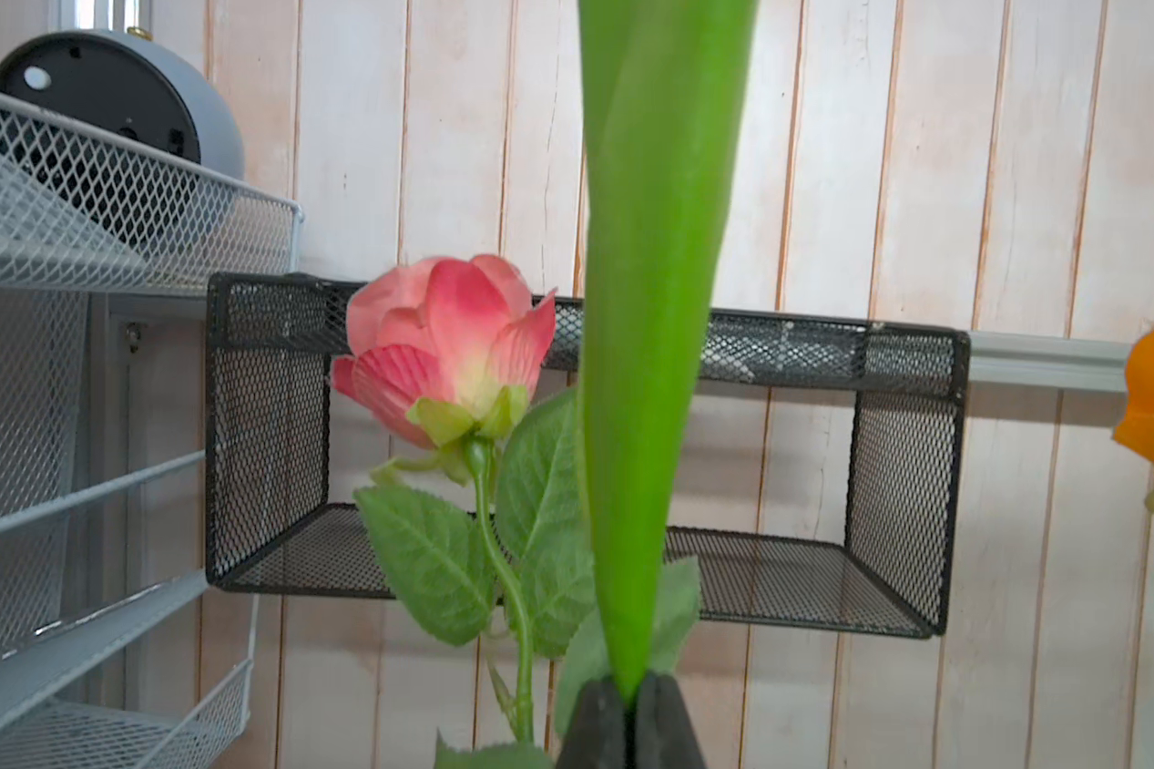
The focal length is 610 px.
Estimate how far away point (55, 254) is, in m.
0.206
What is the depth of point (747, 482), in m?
0.427
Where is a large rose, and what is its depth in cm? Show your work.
Location: (445, 325)
Opposite edges: (346, 313), (538, 378)
Span in the image = sqrt((538 - 346)**2 + (378 - 313)**2) = 203 px
True span ~ 6.4 cm
Depth = focal length * true span / span in the image = 610 * 6.4 / 203 = 19.2 cm
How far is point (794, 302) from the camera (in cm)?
42.0
